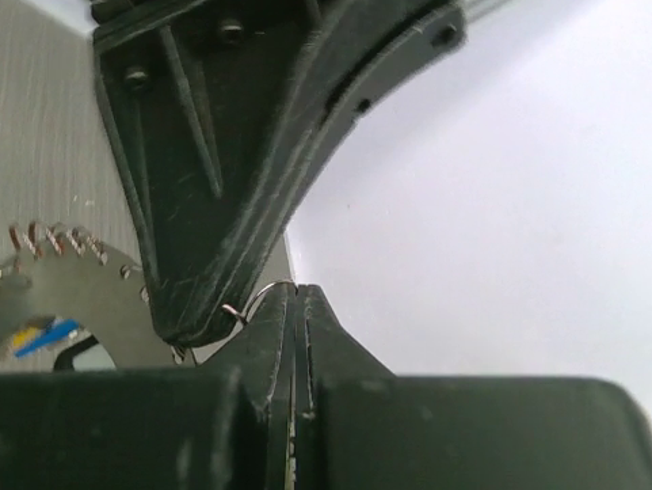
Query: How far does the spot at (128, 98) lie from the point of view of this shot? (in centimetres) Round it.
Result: 14
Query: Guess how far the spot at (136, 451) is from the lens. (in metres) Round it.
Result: 0.03
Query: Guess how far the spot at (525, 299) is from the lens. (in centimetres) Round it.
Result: 69
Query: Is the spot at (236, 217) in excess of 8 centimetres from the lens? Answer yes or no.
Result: Yes
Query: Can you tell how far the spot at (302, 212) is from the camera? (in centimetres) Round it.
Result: 92
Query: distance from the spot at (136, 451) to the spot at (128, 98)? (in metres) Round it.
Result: 0.13
